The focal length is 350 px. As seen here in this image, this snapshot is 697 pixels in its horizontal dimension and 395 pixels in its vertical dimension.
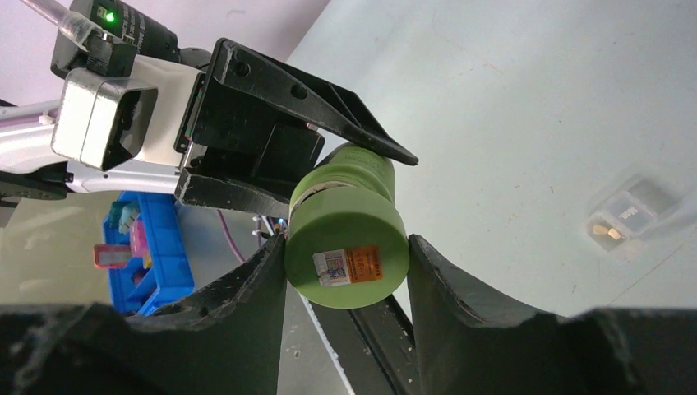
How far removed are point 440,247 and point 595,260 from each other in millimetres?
172

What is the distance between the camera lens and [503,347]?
50mm

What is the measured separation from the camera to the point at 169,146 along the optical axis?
20.7cm

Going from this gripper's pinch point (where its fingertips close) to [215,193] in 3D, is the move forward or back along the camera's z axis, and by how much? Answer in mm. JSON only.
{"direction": "forward", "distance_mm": 61}

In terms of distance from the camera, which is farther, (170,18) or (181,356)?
(170,18)

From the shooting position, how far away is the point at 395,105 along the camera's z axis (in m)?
0.553

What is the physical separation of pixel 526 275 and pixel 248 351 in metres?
0.402

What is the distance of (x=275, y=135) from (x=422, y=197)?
30.6 cm

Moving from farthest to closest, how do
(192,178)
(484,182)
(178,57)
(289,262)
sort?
(484,182) → (178,57) → (192,178) → (289,262)

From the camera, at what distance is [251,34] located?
2.293ft

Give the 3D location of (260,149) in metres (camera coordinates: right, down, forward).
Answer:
(-0.060, -0.033, 0.233)

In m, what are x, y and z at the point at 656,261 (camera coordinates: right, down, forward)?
(0.297, 0.060, 0.340)

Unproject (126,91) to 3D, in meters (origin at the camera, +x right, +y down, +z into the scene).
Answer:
(-0.099, -0.047, 0.155)

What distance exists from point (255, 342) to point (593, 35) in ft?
1.638

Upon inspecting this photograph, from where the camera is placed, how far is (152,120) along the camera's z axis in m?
0.194

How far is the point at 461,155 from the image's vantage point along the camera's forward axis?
47.6 centimetres

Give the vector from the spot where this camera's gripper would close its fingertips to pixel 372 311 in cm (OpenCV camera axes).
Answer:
(3.2, 14.6, 36.4)

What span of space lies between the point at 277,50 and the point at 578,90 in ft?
1.882

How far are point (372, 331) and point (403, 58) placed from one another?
0.420 metres

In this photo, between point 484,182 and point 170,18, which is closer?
point 484,182

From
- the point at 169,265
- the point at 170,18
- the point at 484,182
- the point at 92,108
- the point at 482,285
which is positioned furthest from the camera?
the point at 169,265

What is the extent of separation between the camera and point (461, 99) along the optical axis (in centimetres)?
49.0

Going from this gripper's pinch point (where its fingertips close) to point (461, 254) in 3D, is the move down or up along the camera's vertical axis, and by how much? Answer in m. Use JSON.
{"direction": "down", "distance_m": 0.054}

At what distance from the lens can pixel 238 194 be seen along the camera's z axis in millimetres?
216

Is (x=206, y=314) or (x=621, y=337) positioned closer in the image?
(x=621, y=337)

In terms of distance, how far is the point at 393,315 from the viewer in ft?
1.614

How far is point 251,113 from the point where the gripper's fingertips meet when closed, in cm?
11.4
